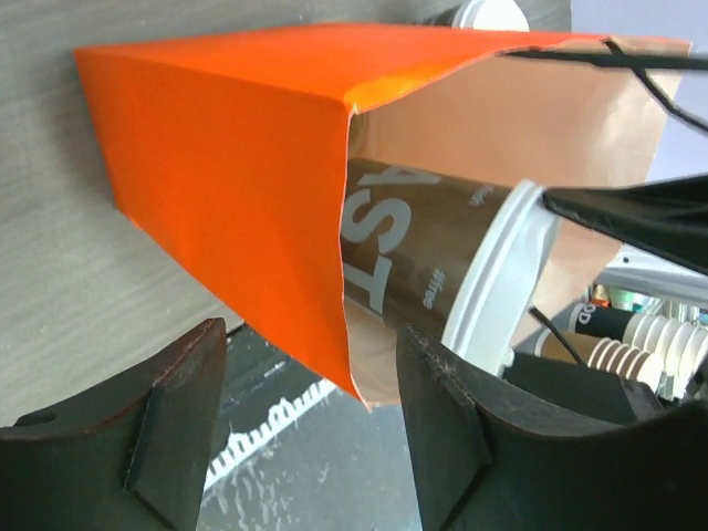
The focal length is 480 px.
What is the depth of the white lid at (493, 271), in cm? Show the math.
True span ≈ 2.5 cm
Edge pixels: (470, 263), (534, 286)
Span in pixels = sqrt((534 - 470)^2 + (286 - 263)^2) = 68 px
Distance from the camera = focal length * true span / span in pixels = 480 * 2.5 / 68 = 17.6 cm
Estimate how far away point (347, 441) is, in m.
0.559
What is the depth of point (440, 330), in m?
0.176
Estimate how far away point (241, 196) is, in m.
0.190
